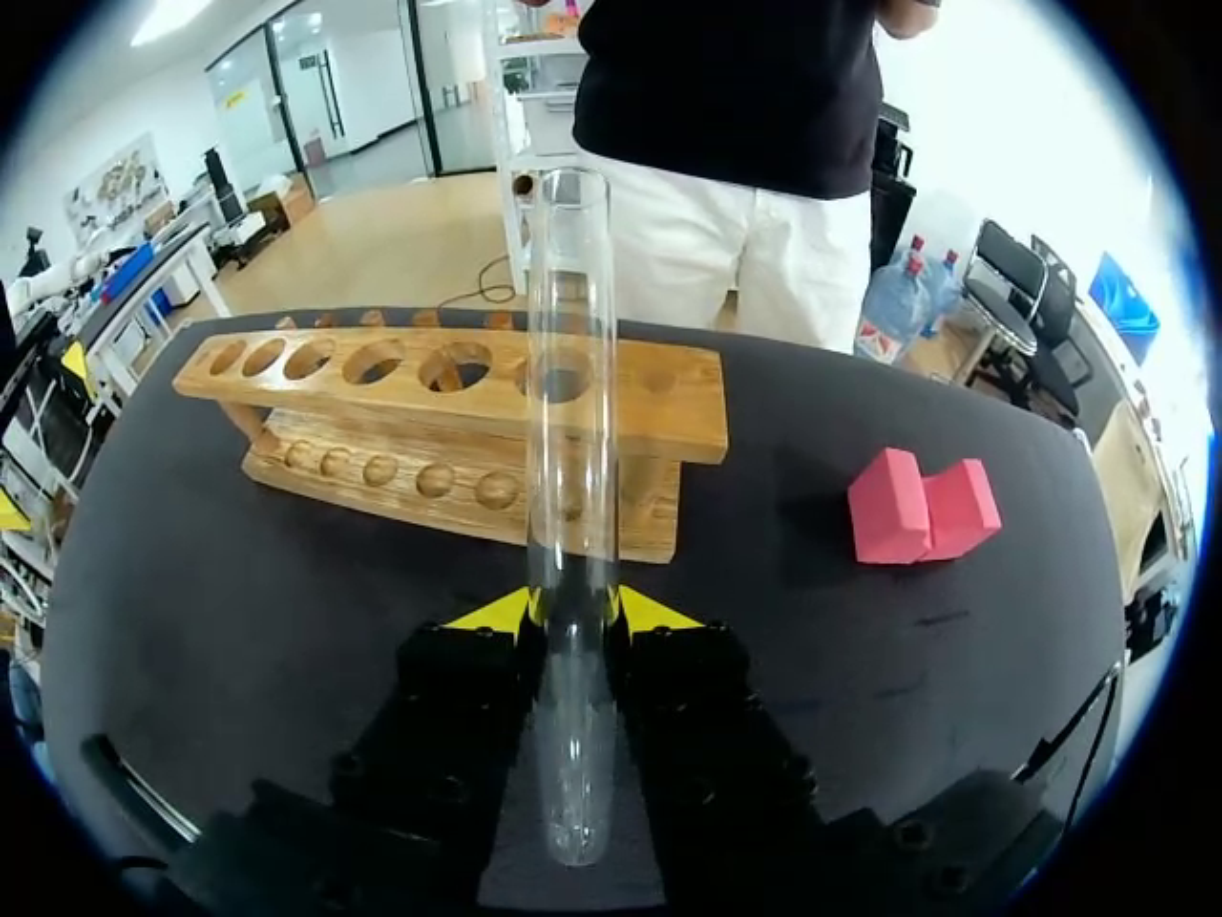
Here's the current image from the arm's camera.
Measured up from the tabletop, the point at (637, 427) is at 0.086 m.
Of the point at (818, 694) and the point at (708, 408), the point at (818, 694) is lower.
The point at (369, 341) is 0.085 m above the tabletop.
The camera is 0.162 m above the tabletop.
